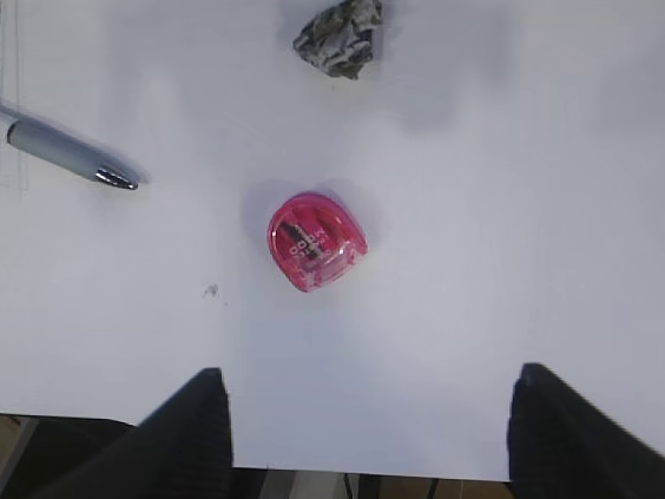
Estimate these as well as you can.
How far is it from the fingertips to the pink sharpener at (316, 241)? Roughly is fine.
Answer: 13 centimetres
